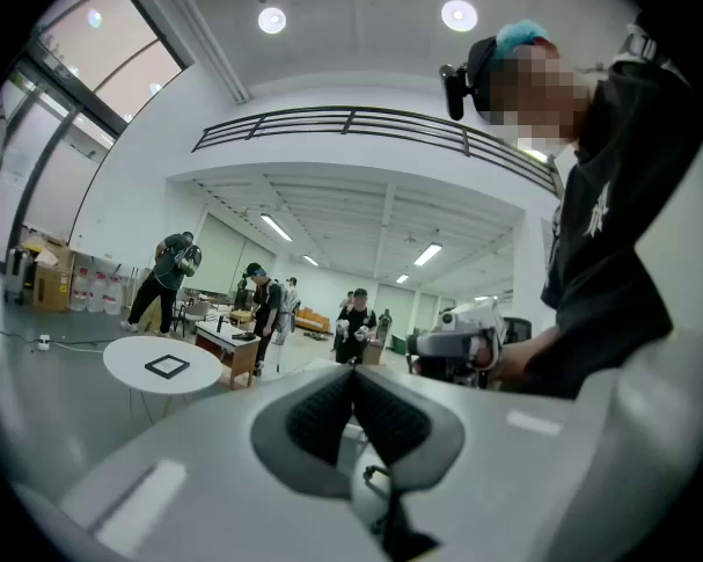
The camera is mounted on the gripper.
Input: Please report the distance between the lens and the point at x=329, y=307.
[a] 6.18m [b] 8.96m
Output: [a] 6.18m
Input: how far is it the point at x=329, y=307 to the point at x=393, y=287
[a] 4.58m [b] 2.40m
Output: [b] 2.40m
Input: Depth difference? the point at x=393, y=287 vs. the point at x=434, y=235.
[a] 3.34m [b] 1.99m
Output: [a] 3.34m
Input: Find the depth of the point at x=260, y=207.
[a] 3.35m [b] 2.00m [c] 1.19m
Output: [a] 3.35m
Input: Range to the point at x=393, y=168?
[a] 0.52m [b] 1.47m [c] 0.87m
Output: [b] 1.47m
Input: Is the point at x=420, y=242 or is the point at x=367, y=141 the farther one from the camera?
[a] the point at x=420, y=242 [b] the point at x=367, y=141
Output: [a] the point at x=420, y=242
